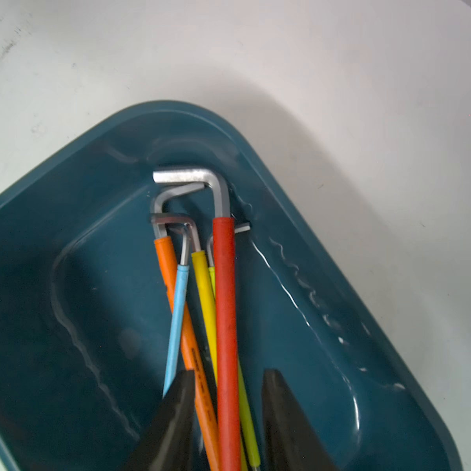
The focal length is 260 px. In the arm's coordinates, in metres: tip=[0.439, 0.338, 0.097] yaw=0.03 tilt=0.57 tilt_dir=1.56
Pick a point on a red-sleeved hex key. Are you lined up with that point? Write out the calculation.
Red-sleeved hex key: at (226, 306)
Spot straight below the gripper: (221, 339)
Error right in the image ≈ 0.003 m
Error up in the image ≈ 0.018 m
Image right, in the arm's axes = (cos(yaw), sin(yaw)) = (cos(0.03), sin(0.03)) = (1.000, 0.030)
Image up, in the arm's axes = (-sin(yaw), cos(yaw)) = (-0.030, 1.000)
Move = error right × image right + error up × image up = 0.003 × (1.000, 0.030) + 0.018 × (-0.030, 1.000) = (0.002, 0.018) m
New position = tip + move = (0.439, 0.338) + (0.002, 0.018) = (0.441, 0.356) m
Distance to move = √(0.002² + 0.018²) = 0.018 m
Lined up (within 0.02 m)? 0.018 < 0.02, so yes
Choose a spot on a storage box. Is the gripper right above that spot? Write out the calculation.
Storage box: at (7, 286)
Spot straight below the gripper: (221, 339)
Error right in the image ≈ -0.117 m
Error up in the image ≈ 0.029 m
Image right, in the arm's axes = (cos(yaw), sin(yaw)) = (cos(0.03), sin(0.03)) = (1.000, 0.030)
Image up, in the arm's axes = (-sin(yaw), cos(yaw)) = (-0.030, 1.000)
Move = error right × image right + error up × image up = -0.117 × (1.000, 0.030) + 0.029 × (-0.030, 1.000) = (-0.118, 0.025) m
New position = tip + move = (0.439, 0.338) + (-0.118, 0.025) = (0.321, 0.363) m
Distance to move = √((-0.118)² + 0.025²) = 0.121 m
Lined up (within 0.02 m)? 0.121 ≥ 0.02, so no
